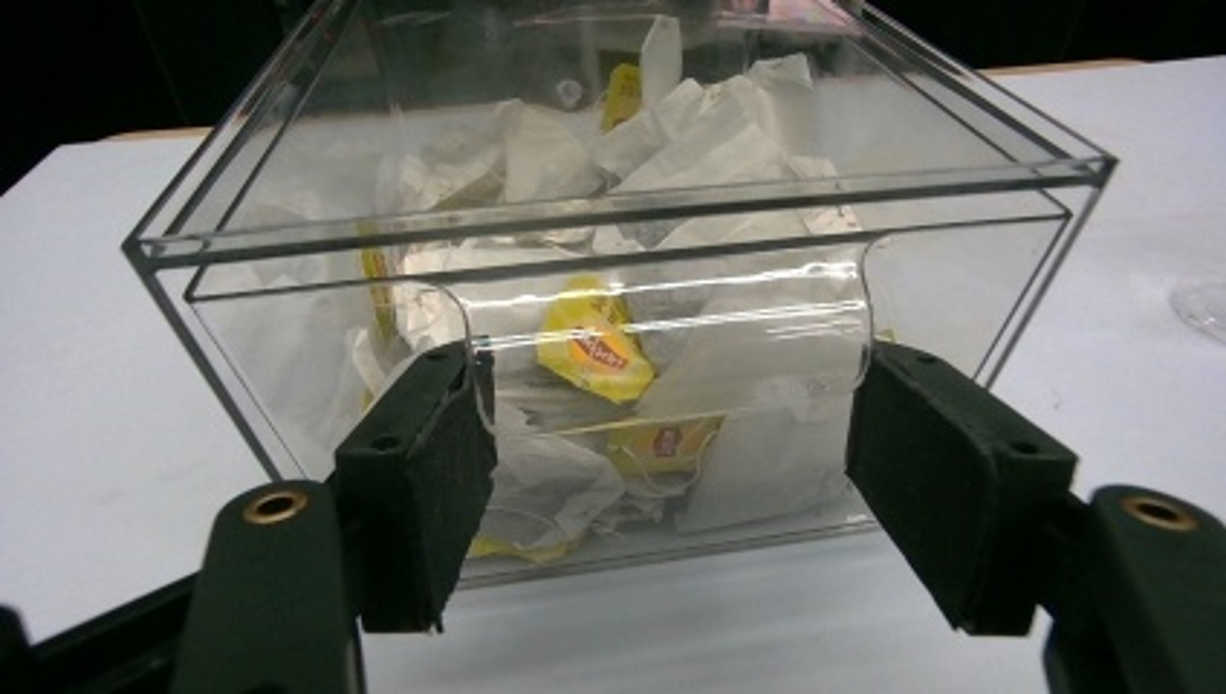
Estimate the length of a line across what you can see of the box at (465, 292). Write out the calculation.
Physical size ≈ 15.4 cm
Edges: (151, 292), (1042, 292)
Size in the image = 1042 − 151 = 891 px
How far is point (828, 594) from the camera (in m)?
0.167
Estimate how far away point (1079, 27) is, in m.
1.214
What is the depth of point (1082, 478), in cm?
19.1
